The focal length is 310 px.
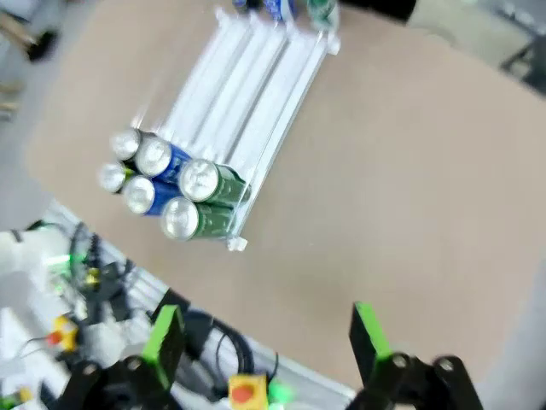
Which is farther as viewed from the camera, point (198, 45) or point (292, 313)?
point (198, 45)

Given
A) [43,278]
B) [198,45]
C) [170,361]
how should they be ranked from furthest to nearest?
[43,278], [198,45], [170,361]

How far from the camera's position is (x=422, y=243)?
42.6 cm

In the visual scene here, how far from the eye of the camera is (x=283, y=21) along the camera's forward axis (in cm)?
48.5

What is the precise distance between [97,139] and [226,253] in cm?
38.8

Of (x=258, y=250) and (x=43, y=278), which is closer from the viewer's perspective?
(x=258, y=250)

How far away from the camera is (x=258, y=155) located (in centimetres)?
48.4

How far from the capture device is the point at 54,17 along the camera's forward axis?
6.085 feet

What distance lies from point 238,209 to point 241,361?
1.193 feet

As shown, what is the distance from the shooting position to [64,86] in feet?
2.095

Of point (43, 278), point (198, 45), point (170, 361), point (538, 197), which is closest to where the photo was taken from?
point (170, 361)

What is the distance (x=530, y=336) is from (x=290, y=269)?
4.915ft

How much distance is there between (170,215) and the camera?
0.363 m

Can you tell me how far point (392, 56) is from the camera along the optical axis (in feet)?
1.466

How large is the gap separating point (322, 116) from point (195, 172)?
22.7 cm

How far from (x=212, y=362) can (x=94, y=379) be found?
2.101 feet

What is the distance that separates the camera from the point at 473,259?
40.5 cm

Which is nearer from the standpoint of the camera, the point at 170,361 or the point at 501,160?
the point at 170,361

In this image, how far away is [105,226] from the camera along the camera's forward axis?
564mm

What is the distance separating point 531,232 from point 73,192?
0.895 meters

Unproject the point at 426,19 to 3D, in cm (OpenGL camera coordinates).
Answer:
(80.1, 101.4, -126.3)

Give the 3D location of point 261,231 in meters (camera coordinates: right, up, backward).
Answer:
(-0.020, -0.029, -0.484)

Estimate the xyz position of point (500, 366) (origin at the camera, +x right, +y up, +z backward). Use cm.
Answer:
(112.3, -75.8, -111.1)
